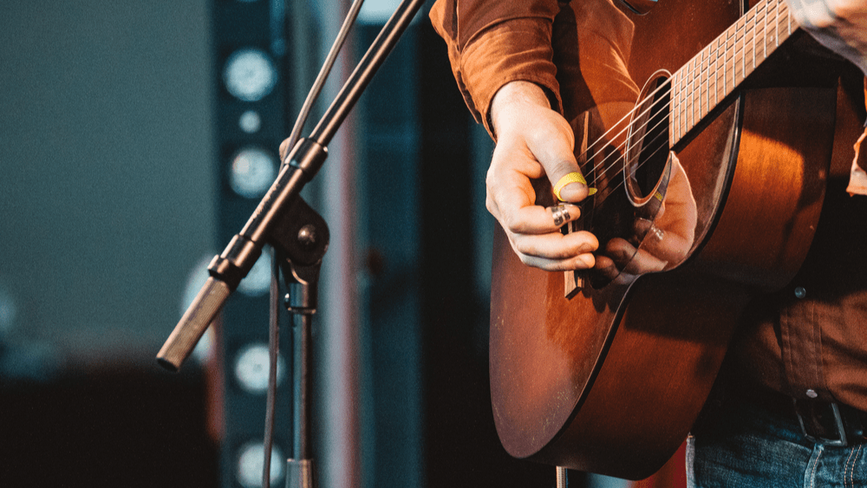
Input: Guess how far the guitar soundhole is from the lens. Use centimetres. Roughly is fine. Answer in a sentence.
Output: I'd estimate 62 centimetres.
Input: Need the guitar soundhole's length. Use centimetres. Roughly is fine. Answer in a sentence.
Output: That's around 10 centimetres.
